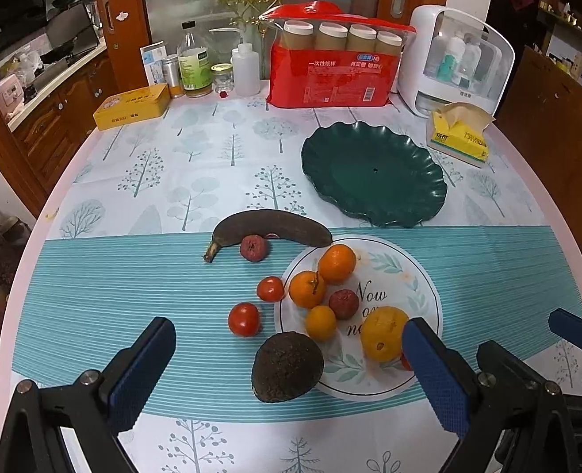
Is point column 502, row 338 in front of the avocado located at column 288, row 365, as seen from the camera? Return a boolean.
False

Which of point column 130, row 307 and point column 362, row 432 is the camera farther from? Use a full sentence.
Comparing how far point column 130, row 307 and point column 362, row 432 are from the camera, the farther is point column 130, row 307.

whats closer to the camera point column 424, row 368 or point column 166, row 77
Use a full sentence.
Measured from the camera, the closer of point column 424, row 368 and point column 166, row 77 is point column 424, row 368.

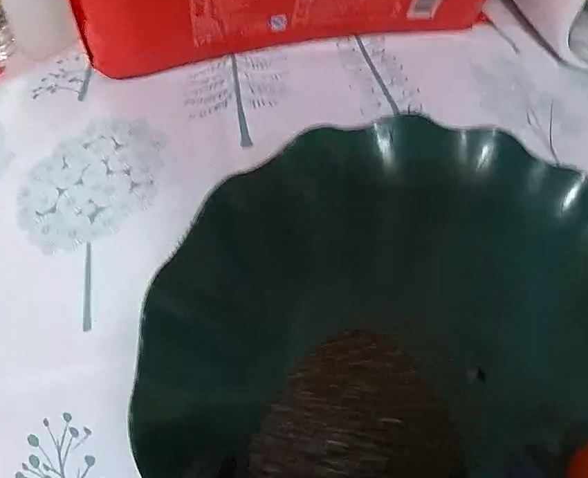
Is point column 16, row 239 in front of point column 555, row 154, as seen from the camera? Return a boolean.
True

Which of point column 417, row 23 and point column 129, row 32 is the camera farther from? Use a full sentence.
Comparing how far point column 417, row 23 and point column 129, row 32 are from the camera, the farther is point column 417, row 23.

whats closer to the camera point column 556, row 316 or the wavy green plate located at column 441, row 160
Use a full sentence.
Measured from the camera, the closer of point column 556, row 316 and the wavy green plate located at column 441, row 160 is point column 556, row 316.

